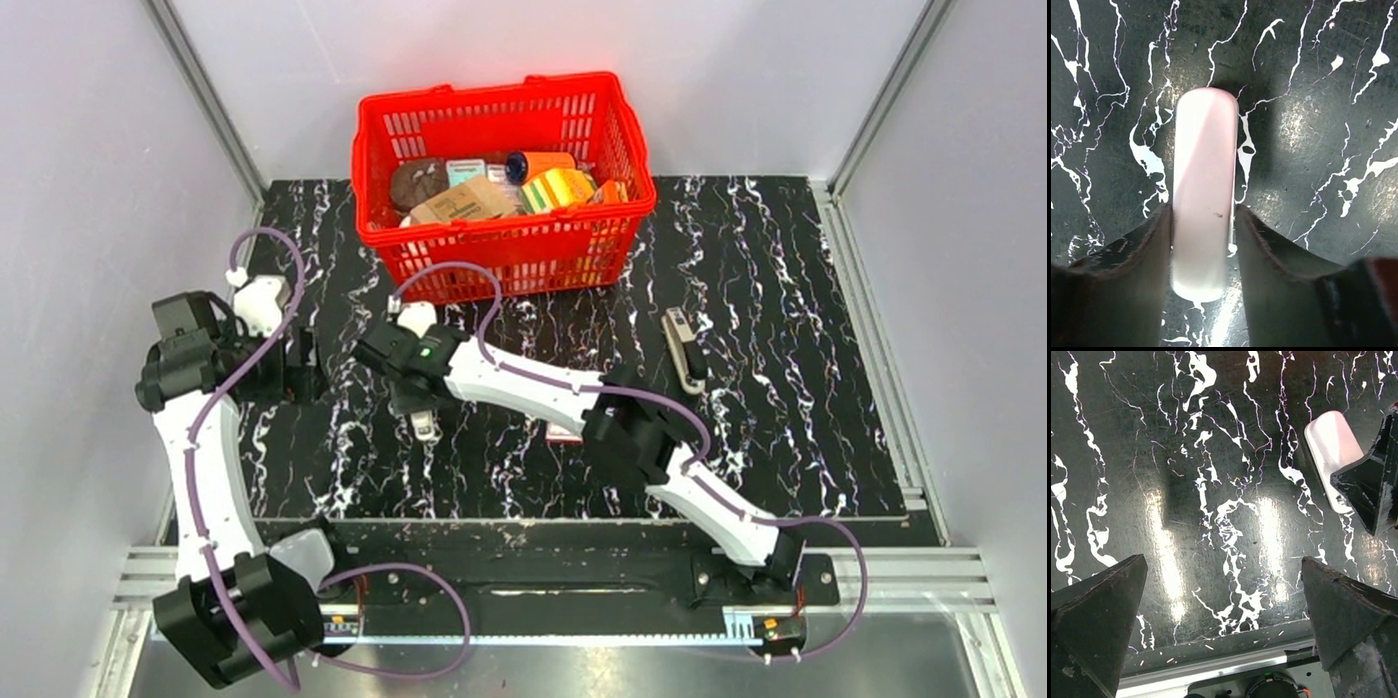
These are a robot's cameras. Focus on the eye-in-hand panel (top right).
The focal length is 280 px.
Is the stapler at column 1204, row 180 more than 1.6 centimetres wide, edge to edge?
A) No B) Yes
B

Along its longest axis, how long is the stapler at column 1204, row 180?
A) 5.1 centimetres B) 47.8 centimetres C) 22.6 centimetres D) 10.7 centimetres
D

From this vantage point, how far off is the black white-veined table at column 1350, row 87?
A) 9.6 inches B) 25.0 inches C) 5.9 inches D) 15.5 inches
C

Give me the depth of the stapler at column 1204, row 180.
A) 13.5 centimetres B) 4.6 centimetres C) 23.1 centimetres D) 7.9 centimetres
A

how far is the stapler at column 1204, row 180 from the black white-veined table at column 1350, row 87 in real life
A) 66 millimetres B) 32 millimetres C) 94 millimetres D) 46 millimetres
C

